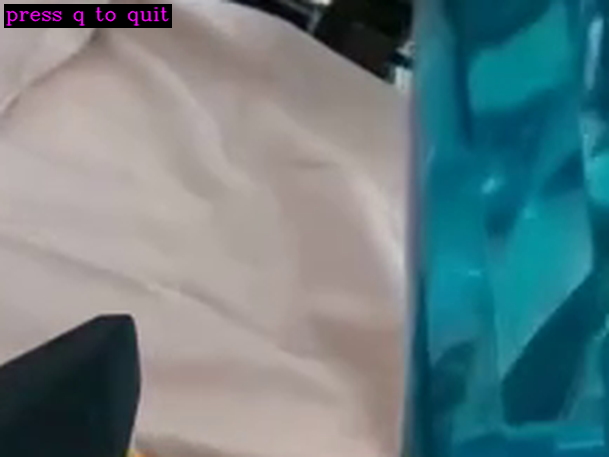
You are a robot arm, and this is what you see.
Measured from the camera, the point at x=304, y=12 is 59 cm away.
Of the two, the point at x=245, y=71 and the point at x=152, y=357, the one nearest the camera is the point at x=152, y=357.
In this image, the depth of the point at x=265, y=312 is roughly 46 cm.
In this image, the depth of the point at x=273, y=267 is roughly 48 cm.
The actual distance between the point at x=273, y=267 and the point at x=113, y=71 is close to 15 cm.
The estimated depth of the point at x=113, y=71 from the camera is 52 cm.
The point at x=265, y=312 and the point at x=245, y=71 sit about 16 cm from each other.
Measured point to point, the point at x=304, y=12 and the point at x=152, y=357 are 27 cm apart.
